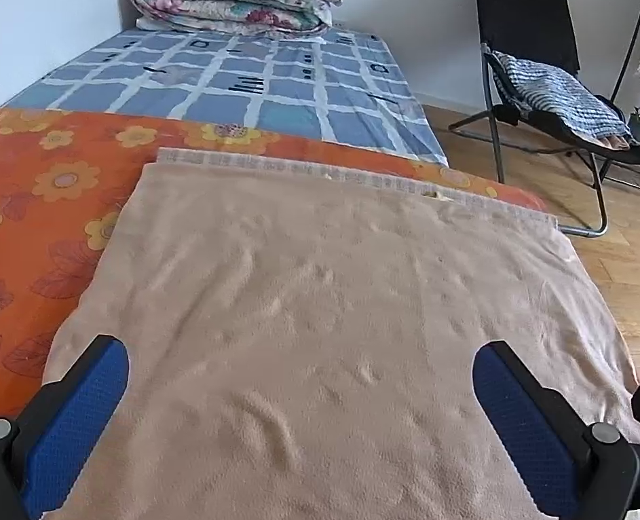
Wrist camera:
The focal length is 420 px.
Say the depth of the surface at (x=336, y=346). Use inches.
15
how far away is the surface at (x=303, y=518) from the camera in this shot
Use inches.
11
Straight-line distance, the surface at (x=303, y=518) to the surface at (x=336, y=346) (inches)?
6
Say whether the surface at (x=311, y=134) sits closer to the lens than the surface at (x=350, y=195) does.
no
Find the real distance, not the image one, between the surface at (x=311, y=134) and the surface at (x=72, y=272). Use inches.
21
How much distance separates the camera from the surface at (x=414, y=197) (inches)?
23
